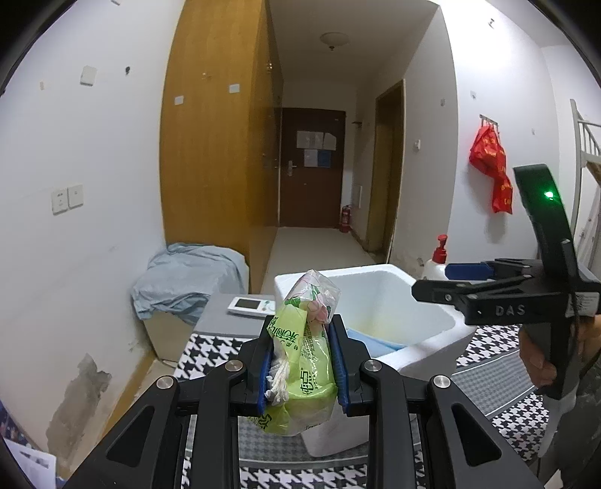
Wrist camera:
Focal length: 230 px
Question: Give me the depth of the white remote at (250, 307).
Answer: 46.8 cm

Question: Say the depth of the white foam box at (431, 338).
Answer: 17.6 cm

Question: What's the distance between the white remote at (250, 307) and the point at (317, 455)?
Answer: 32.9 cm

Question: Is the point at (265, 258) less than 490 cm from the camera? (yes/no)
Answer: Yes

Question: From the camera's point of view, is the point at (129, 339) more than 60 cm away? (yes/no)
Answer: Yes

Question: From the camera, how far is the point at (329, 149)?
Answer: 347.0 cm

